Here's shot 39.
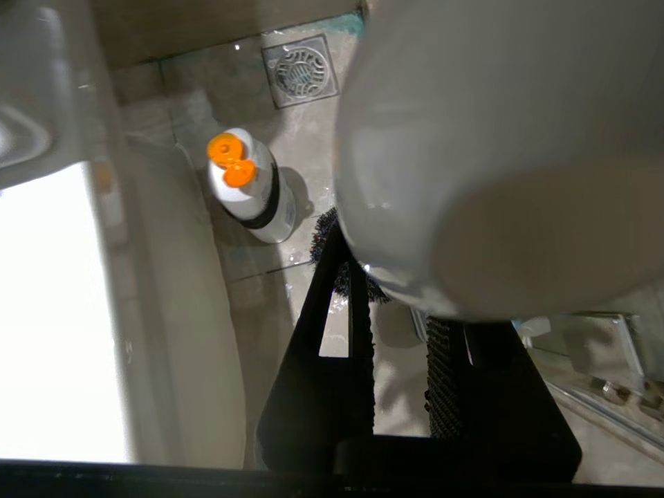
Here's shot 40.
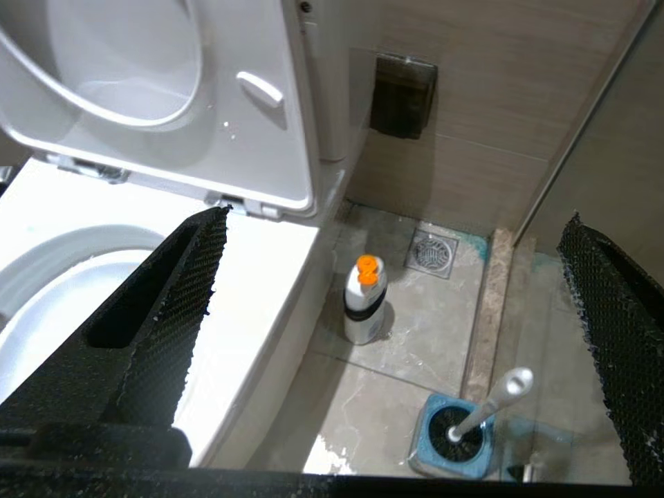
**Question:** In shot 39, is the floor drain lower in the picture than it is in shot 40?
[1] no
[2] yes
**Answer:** [1]

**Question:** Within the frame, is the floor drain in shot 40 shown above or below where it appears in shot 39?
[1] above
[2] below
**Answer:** [2]

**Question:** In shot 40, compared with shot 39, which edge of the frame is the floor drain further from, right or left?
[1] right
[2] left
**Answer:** [2]

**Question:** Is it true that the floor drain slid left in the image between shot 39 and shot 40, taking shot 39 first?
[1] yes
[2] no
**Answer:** [2]

